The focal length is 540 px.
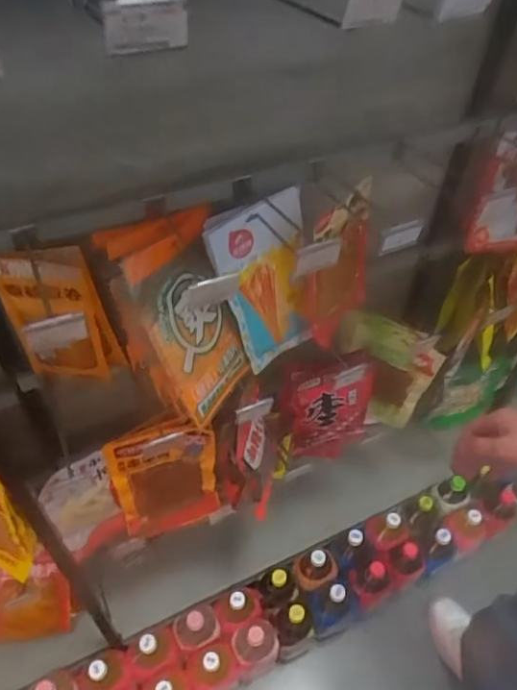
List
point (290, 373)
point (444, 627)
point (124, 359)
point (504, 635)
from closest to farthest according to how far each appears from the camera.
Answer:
point (504, 635) → point (124, 359) → point (290, 373) → point (444, 627)

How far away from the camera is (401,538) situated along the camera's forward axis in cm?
119.2

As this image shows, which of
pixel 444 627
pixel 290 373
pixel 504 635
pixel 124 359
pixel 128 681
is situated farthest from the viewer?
pixel 444 627

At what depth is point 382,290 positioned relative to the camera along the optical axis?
1170 millimetres

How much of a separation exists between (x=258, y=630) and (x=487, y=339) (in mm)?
760

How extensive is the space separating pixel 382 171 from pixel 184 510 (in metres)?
0.678

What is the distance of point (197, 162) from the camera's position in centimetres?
78.5

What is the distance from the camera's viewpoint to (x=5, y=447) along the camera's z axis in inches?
39.94

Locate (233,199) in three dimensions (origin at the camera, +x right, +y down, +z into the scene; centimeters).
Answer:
(-3.5, -20.9, 77.3)

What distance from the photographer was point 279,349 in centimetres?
89.5

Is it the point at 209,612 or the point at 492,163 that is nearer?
the point at 492,163

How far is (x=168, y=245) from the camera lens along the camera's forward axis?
2.330 feet

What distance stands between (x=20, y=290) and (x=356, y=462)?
0.857 metres

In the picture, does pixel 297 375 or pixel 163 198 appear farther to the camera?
pixel 297 375

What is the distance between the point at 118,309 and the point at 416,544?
0.856m

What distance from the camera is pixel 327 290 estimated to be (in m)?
0.891

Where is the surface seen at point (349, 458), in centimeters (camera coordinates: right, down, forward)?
(21.3, 26.7, 126.8)

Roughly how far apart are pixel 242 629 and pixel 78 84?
3.224 feet

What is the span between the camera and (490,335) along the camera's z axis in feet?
3.813

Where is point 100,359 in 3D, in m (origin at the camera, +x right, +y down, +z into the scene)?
(-0.234, 0.022, 0.803)

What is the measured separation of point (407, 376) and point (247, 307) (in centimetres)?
38.1

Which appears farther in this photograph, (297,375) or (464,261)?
(464,261)

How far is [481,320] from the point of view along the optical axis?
1047 mm
